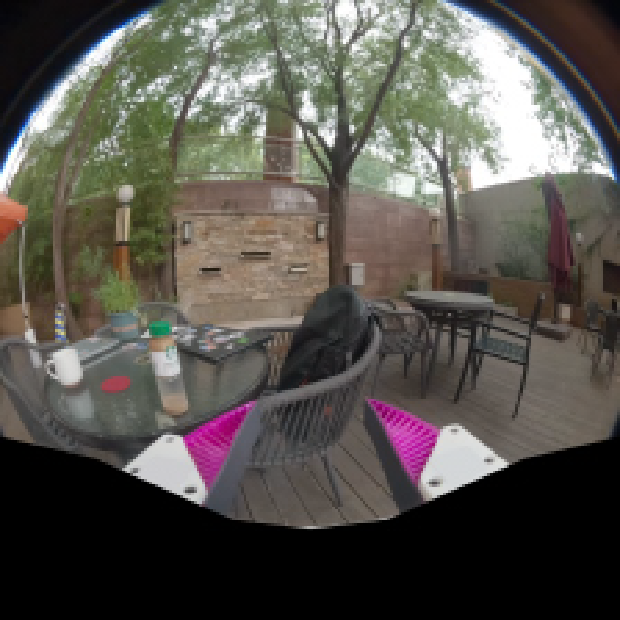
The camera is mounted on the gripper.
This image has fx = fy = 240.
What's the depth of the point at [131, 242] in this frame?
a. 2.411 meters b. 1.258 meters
a.
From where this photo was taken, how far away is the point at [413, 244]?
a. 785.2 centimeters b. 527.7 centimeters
b.
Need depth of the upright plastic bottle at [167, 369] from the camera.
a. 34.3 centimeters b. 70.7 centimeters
a.
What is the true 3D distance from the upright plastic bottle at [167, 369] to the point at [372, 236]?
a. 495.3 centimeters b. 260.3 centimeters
a.
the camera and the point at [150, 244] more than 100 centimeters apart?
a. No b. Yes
b.
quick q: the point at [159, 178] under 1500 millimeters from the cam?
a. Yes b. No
b.
